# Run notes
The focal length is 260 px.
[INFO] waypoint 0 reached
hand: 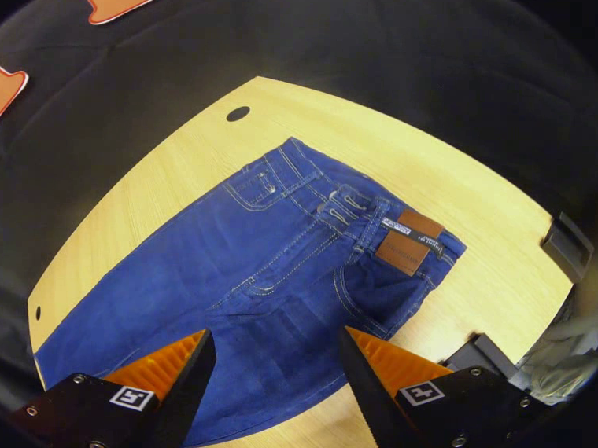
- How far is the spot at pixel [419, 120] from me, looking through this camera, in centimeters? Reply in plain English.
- Approximately 68.6 centimeters.
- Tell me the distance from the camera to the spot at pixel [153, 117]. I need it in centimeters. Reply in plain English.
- Depth: 49.0 centimeters.
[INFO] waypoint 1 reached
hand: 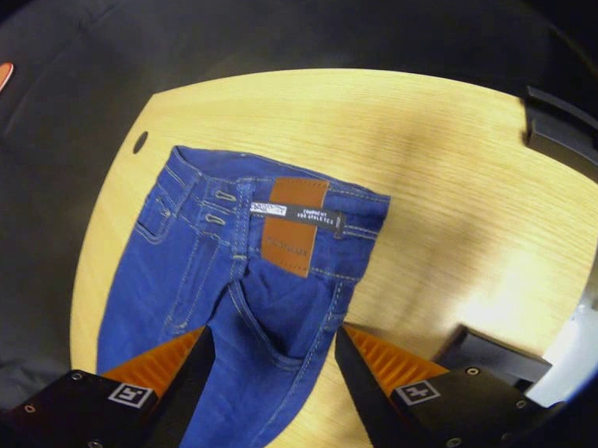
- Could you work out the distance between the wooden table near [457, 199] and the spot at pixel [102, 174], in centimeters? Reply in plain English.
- It comes to 66.8 centimeters.
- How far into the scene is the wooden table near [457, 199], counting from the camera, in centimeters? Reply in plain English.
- That's 14.1 centimeters.
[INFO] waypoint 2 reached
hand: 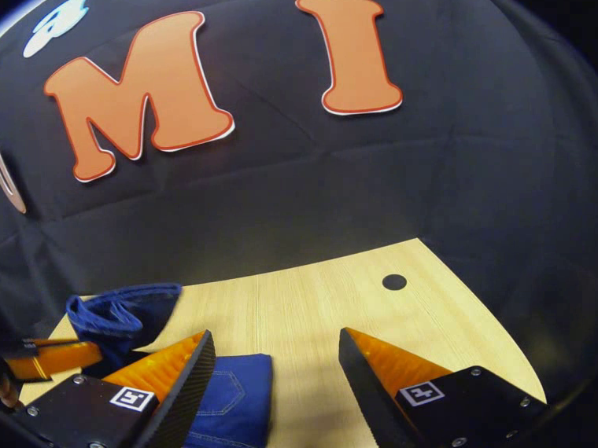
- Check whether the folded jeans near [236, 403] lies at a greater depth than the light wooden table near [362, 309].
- no
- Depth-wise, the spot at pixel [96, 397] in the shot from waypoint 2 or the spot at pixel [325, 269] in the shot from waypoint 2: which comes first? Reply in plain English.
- The spot at pixel [96, 397] in the shot from waypoint 2 is closest.
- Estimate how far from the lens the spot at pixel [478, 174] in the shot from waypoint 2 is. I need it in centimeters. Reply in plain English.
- I'd estimate 48.9 centimeters.
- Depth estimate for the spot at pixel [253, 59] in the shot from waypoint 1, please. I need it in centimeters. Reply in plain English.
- 55.5 centimeters or so.
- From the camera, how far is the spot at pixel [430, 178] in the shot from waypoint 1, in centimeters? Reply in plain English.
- 15.4 centimeters, roughly.
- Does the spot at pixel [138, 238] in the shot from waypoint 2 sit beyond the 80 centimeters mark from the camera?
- no
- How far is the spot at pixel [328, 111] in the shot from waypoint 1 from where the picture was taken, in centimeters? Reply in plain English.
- That's 21.6 centimeters.
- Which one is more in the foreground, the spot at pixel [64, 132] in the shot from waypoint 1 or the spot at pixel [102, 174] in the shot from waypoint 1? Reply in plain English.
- I'd say the spot at pixel [64, 132] in the shot from waypoint 1.
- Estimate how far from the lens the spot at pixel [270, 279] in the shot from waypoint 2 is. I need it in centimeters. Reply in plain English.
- I'd say 58.3 centimeters.
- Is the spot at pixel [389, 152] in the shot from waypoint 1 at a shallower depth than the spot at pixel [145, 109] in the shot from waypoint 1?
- yes
